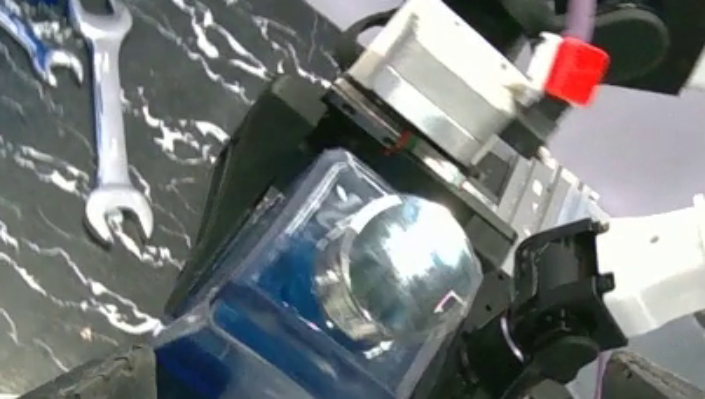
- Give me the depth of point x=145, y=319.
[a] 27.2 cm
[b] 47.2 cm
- b
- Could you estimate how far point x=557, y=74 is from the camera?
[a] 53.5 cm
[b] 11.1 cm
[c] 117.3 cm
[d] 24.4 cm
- d
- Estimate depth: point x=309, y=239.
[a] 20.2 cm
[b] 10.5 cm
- a
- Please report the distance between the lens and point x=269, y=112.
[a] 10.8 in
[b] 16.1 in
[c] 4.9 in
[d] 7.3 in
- a
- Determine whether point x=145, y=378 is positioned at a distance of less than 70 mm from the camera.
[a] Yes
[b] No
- b
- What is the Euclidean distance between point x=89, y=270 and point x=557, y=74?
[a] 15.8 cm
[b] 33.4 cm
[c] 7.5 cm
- b
